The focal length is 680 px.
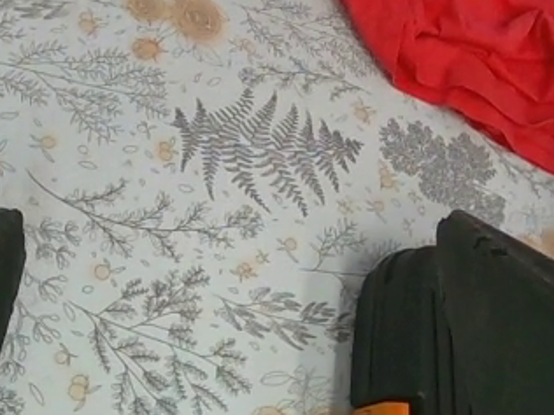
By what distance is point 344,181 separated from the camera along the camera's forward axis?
20.47 inches

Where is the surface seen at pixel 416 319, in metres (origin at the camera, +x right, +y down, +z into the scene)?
(0.083, 0.067, 0.422)

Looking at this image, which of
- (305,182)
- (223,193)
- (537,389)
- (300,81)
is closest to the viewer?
(537,389)

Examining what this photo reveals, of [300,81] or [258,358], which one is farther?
[300,81]

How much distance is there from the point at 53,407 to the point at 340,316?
0.197 m

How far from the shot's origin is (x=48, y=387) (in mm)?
373

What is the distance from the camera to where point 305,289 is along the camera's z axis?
0.470m

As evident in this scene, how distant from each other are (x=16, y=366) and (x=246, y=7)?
12.61 inches

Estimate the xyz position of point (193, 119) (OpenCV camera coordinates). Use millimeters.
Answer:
(-59, -62, 477)

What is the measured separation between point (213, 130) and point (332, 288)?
0.452 ft

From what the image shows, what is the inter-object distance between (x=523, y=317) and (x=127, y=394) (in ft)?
1.047

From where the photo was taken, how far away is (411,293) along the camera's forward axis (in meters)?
0.431

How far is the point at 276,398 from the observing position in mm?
433

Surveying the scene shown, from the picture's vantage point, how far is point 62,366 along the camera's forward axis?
1.246 feet

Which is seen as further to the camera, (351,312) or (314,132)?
(314,132)

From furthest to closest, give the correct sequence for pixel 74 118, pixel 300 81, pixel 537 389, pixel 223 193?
pixel 300 81
pixel 223 193
pixel 74 118
pixel 537 389

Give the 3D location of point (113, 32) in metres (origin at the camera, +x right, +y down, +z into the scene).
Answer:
(-0.117, -0.125, 0.470)

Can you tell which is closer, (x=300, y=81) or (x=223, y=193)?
(x=223, y=193)

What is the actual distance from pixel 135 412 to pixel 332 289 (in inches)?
6.25

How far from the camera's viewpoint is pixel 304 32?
55.7cm

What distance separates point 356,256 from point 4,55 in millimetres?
279

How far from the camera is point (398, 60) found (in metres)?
0.577

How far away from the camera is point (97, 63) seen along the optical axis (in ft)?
1.497
